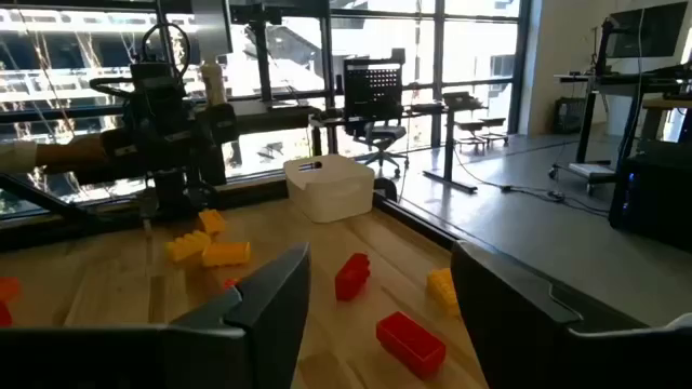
<question>Does moving the red block at column 404, row 338 to where the orange block at column 224, row 254 is mean moving it farther from the camera or closer to the camera?</question>
<answer>farther</answer>
<question>Relative to the yellow block at column 440, row 284, is the white bin at column 330, row 182 on the left or the right in the image?</question>
<answer>left</answer>
<question>If the robot picked up the orange block at column 224, row 254, would it need to carry it left or right to reach the red block at column 404, row 338?</question>
<answer>right</answer>
<question>When the white bin at column 330, row 182 is moved over to the red block at column 404, row 338, does it end up farther from the camera or closer to it?</question>
<answer>closer</answer>
<question>From the camera's point of view, does the white bin at column 330, row 182 need to move closer or farther to get to the yellow block at column 440, row 284?</question>
<answer>closer</answer>
<question>Is the red block at column 404, row 338 too wide to be grasped by fingers that can open only to 7 centimeters? Write 1 for yes and 0 for no.</question>
<answer>0</answer>
<question>Take the yellow block at column 440, row 284 as the reference point: in the frame, is the white bin at column 330, row 182 up or down from it?</question>
<answer>up</answer>
